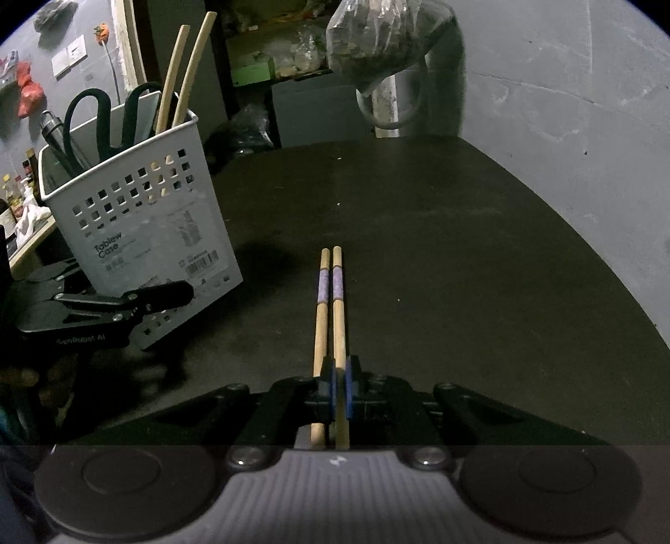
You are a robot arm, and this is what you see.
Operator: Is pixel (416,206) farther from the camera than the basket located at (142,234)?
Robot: Yes.
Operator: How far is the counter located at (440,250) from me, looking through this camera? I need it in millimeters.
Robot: 258 mm.
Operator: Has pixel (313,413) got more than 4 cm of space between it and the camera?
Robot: Yes.
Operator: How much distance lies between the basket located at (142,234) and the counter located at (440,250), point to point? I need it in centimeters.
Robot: 23.8 cm.
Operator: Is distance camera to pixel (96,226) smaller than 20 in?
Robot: Yes.
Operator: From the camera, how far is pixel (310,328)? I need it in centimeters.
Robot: 21.0 cm.
